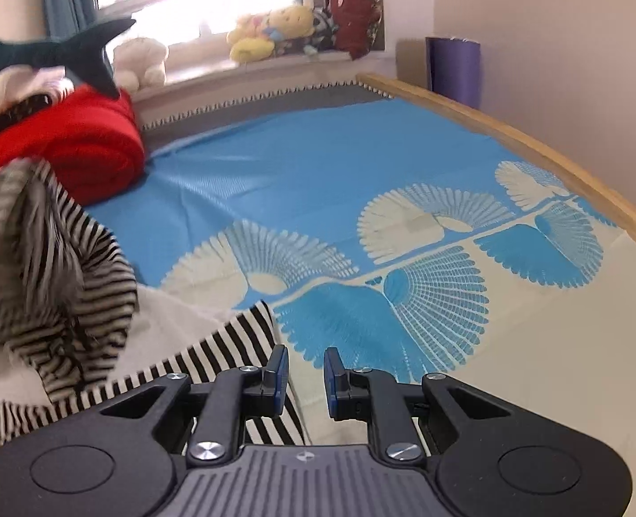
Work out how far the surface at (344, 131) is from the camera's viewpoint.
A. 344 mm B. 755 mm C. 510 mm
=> B.
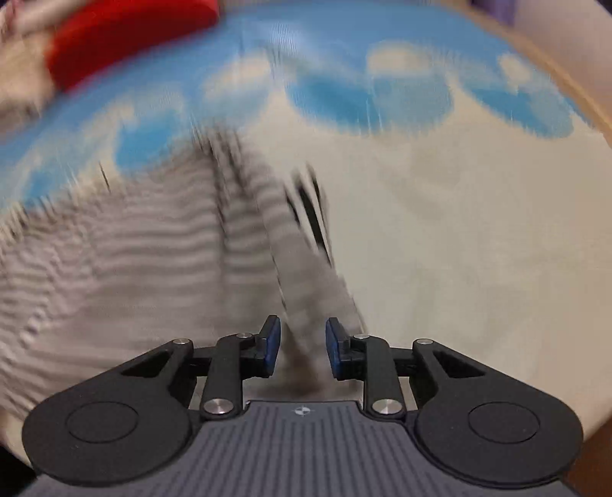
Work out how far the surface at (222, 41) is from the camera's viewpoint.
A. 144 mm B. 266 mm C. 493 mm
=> C.
